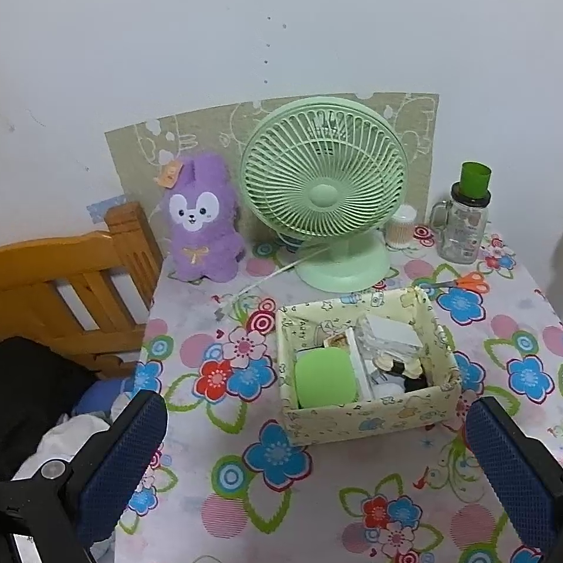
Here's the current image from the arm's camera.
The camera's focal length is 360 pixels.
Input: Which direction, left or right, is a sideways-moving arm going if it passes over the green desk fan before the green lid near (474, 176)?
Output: right
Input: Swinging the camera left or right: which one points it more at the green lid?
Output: right
